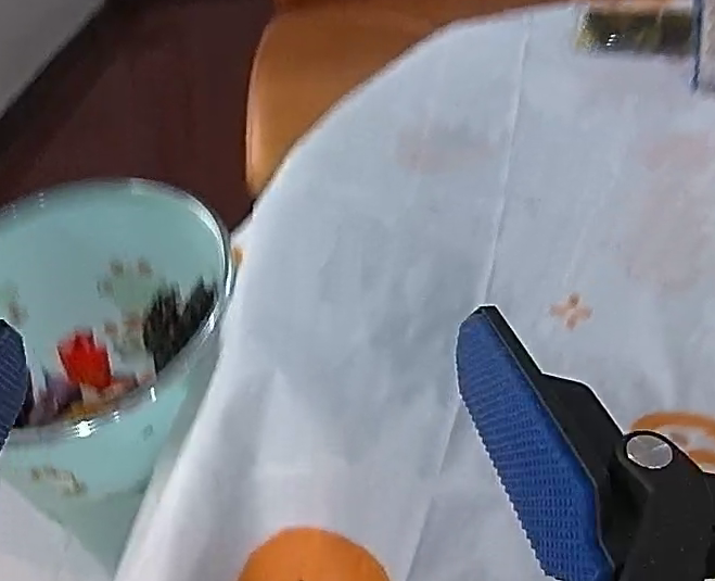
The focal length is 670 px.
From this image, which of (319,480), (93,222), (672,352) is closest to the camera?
(319,480)

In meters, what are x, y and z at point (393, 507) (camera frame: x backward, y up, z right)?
(-0.245, -0.082, 0.016)

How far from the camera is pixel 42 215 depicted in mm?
444

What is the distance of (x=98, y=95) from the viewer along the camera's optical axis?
2.009m

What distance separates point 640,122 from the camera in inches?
16.55

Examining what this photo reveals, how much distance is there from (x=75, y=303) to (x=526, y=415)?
18.50 inches

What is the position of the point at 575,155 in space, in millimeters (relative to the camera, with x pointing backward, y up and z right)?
(-401, 78, 139)

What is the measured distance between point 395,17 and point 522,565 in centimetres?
105.4

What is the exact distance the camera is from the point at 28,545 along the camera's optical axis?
1.570 feet

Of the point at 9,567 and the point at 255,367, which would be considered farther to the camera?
the point at 9,567

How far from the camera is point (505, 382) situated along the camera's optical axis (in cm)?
10.4

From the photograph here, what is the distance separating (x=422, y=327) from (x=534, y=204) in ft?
0.373

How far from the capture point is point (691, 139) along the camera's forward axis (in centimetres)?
40.0

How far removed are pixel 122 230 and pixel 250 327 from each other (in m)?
0.200

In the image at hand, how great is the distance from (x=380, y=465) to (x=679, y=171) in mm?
263

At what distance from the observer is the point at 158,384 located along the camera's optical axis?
31.7 cm

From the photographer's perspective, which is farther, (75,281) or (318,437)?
(75,281)

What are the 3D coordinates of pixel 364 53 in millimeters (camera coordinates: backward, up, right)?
(-1036, 378, 16)

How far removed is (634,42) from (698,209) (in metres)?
0.194

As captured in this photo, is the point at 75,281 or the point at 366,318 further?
the point at 75,281

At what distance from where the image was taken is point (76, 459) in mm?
323

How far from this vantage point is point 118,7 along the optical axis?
2.379m

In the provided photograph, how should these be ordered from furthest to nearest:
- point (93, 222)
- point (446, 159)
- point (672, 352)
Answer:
point (93, 222) > point (446, 159) > point (672, 352)
